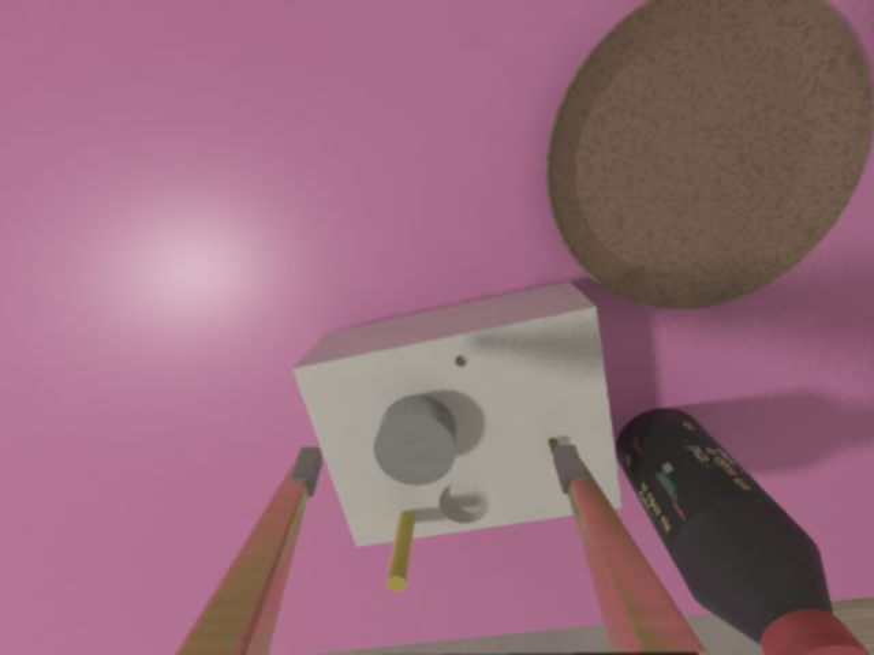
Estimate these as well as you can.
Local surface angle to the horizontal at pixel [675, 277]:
33 deg
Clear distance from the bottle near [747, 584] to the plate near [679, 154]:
2.7 inches
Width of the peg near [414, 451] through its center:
1.5 inches
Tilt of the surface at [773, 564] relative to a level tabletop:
62 deg
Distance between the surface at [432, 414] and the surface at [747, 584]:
5.6 inches
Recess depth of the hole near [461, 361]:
0.2 inches
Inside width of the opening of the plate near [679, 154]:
5.9 inches
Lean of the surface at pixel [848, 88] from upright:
48 deg
